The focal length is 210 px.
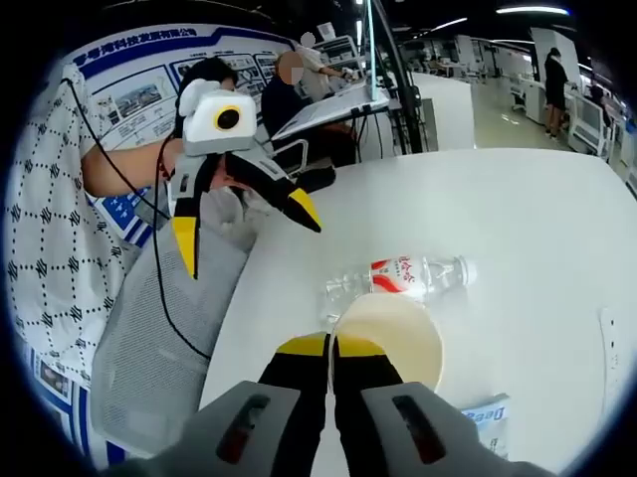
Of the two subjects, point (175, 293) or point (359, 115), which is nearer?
point (175, 293)

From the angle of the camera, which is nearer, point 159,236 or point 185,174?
point 185,174

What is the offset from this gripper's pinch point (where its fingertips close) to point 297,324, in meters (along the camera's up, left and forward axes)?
(-0.052, 0.051, 0.127)

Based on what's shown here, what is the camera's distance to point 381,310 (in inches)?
4.25

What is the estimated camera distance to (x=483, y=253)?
0.23 meters

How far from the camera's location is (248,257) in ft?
1.26

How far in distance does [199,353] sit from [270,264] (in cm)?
19.6

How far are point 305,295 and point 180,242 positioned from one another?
0.603ft

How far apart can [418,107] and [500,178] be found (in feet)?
0.98

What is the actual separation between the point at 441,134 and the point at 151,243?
2.02 metres

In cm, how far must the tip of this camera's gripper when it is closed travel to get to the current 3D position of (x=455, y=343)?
14.0

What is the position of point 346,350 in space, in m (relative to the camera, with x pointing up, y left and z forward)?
(-0.049, -0.009, 0.086)

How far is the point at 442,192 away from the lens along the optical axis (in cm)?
33.0

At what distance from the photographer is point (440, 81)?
4.066ft

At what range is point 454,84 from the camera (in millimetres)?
1101

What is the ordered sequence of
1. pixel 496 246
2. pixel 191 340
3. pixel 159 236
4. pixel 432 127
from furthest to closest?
pixel 432 127 > pixel 159 236 > pixel 191 340 > pixel 496 246

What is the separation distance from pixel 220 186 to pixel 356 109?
0.29 m

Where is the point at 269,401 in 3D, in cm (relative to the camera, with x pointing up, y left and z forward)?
(-5.0, 1.8, 4.9)

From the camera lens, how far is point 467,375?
0.469 ft

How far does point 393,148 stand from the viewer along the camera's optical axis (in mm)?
1607

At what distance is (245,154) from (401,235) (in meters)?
0.24

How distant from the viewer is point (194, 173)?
0.17m

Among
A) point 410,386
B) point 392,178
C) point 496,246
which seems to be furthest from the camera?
point 392,178

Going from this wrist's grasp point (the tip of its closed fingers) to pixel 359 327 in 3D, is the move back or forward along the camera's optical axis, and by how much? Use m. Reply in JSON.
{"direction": "back", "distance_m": 0.022}

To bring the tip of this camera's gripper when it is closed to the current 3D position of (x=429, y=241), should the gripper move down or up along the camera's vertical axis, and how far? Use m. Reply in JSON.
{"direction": "up", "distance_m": 0.055}

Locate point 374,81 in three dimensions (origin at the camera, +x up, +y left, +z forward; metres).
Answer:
(0.303, -0.089, 0.306)
